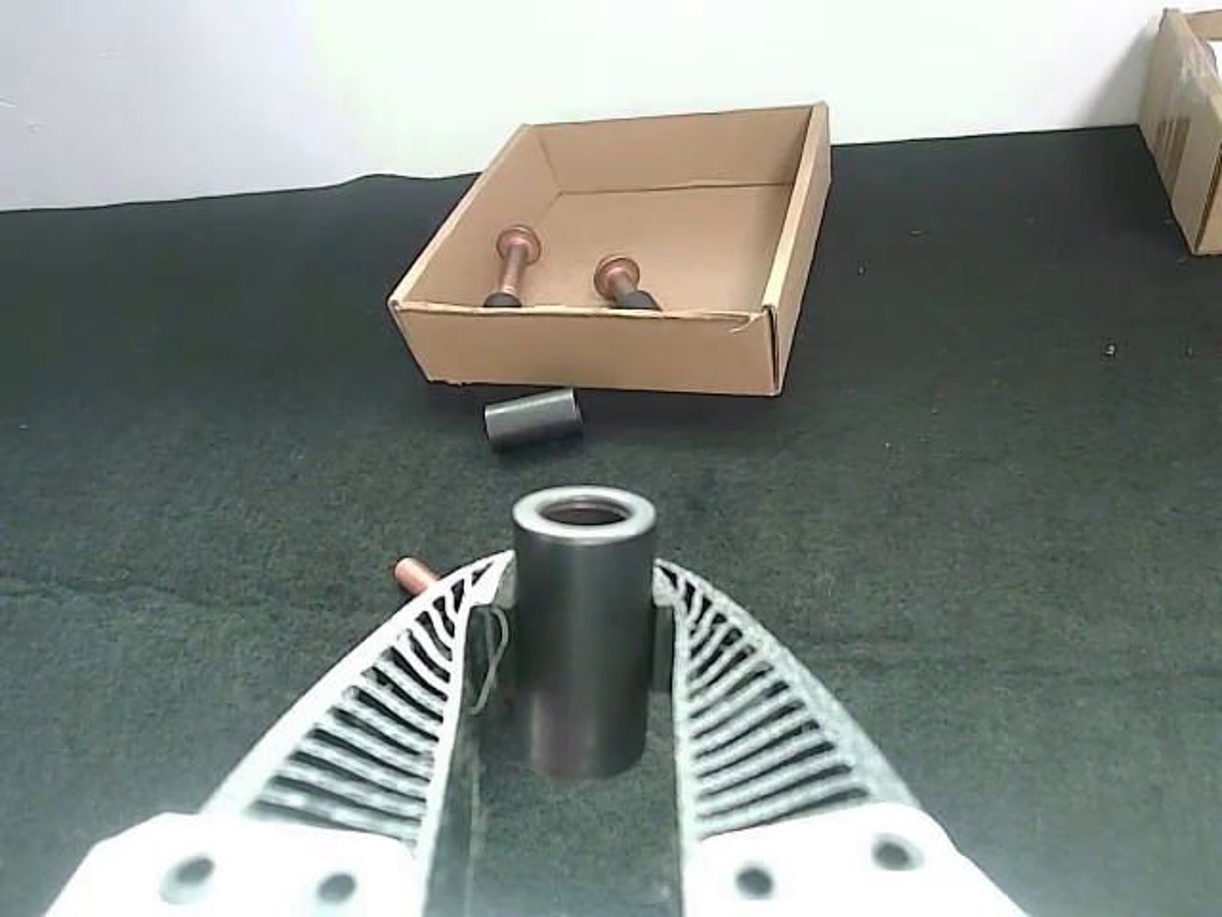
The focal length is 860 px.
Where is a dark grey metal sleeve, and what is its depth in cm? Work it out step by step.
Position in the image: (583, 640)
Endpoints: (585, 486), (585, 776)
Size in pixels = 776 − 486 = 290 px
Physical size ≈ 4.0 cm
Depth = focal length × physical size / size in pixels = 860 × 4.0 / 290 = 11.9 cm
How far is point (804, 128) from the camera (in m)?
0.40
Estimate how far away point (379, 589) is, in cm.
29.5
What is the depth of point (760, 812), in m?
0.09
